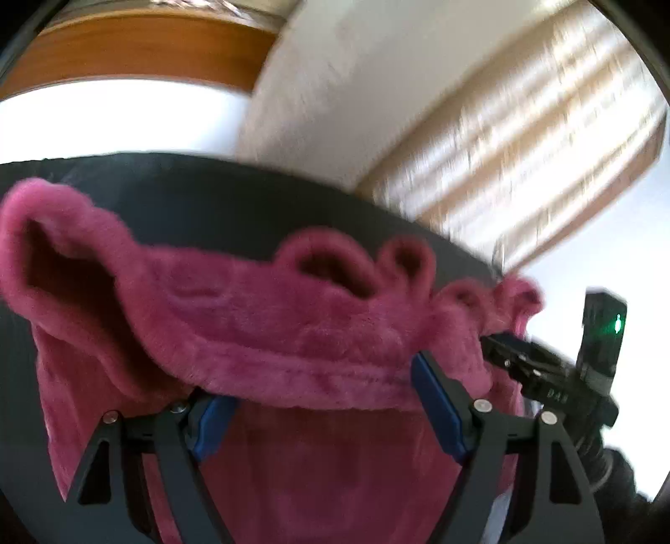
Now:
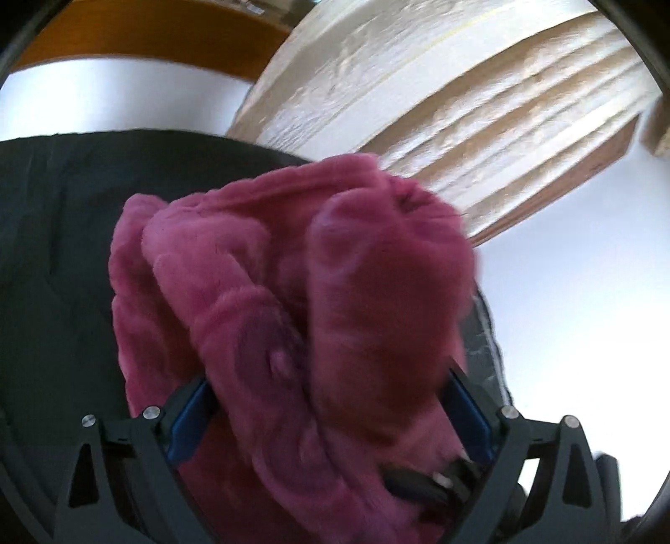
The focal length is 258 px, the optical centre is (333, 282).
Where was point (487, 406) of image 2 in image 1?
on the gripper
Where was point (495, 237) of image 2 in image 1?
[536, 263]
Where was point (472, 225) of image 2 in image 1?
[514, 248]
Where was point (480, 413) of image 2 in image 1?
on the gripper
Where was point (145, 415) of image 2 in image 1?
on the gripper
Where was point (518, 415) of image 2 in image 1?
on the gripper
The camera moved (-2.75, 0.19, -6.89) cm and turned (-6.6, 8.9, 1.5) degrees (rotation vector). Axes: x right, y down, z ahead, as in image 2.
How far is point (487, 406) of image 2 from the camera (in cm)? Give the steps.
Same point in image 1: it moves with the camera, so can't triangulate
Depth by eye ≈ 6.9 cm
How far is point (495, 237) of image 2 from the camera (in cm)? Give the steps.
Same point in image 1: (536, 263)
Lens distortion: too large to triangulate
Depth by eye ≈ 135.5 cm
